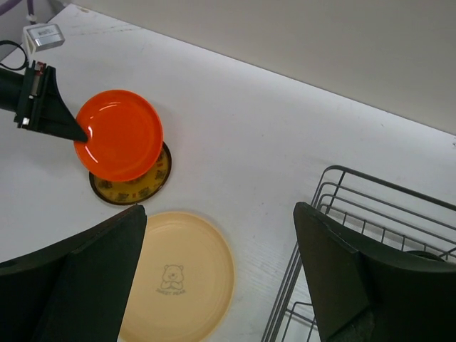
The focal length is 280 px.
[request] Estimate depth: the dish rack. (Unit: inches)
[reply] ~18.0 inches
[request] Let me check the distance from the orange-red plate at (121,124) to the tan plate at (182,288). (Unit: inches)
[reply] ~11.2 inches
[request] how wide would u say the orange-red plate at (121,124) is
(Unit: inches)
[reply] ~5.1 inches
